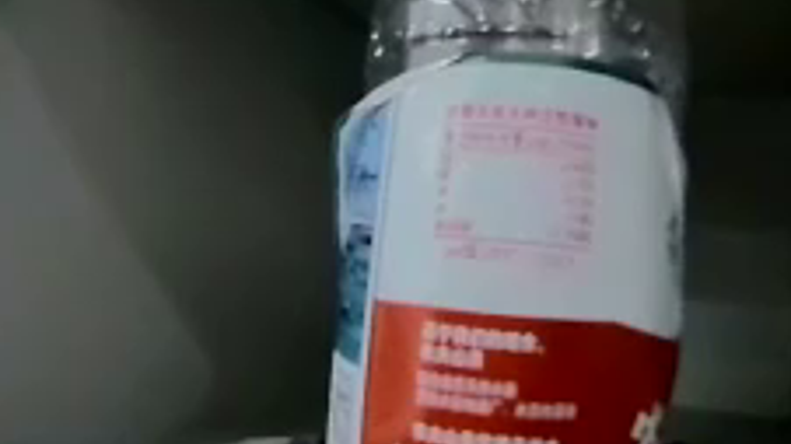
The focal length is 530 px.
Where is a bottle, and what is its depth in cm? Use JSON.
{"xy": [512, 176], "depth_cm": 7.4}
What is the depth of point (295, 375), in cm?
26.7
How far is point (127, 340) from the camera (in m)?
0.18
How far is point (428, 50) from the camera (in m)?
0.09
